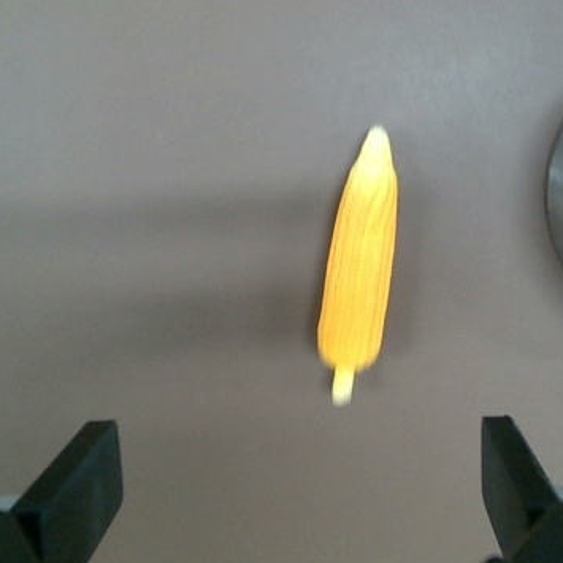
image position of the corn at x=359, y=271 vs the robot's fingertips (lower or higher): Higher
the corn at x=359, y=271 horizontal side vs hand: Right
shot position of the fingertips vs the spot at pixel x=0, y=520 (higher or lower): Higher
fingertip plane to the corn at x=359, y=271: 11.0 in
